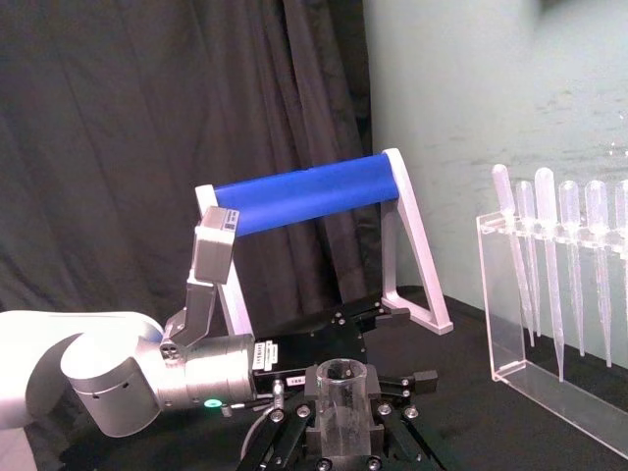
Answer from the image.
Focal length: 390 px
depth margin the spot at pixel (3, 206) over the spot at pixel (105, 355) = 0.785 m
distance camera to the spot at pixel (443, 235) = 1.138 m
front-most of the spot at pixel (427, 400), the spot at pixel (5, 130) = The spot at pixel (427, 400)
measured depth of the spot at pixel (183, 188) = 1.118 m
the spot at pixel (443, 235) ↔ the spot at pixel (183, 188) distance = 0.772 m
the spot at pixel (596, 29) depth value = 0.606 m
